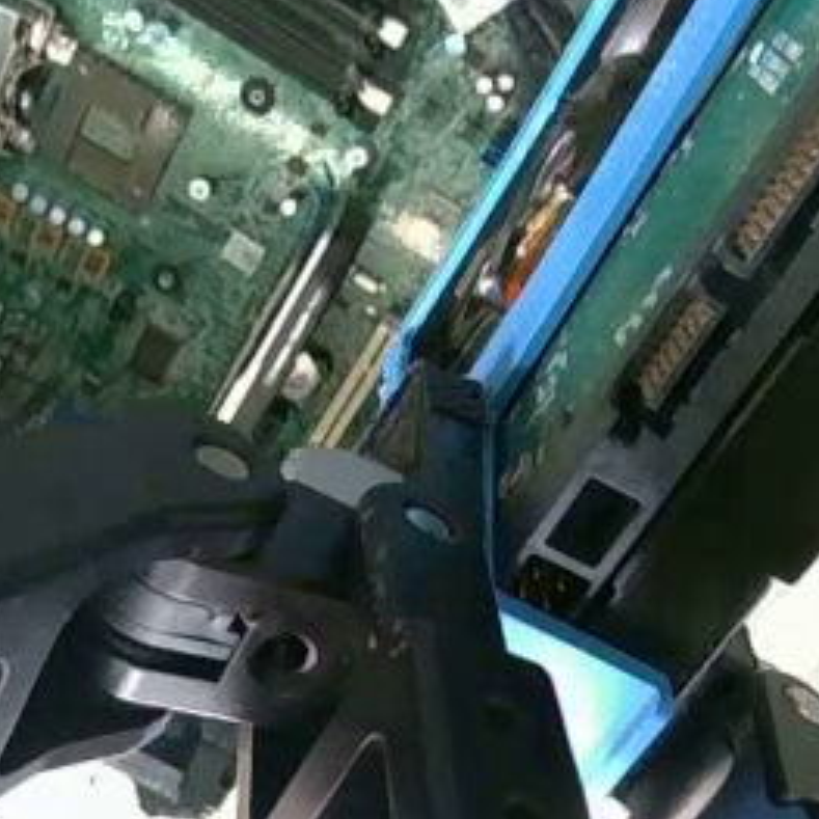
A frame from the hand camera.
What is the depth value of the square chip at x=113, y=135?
The depth is 42 cm.
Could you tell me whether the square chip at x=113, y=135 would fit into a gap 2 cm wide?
No.
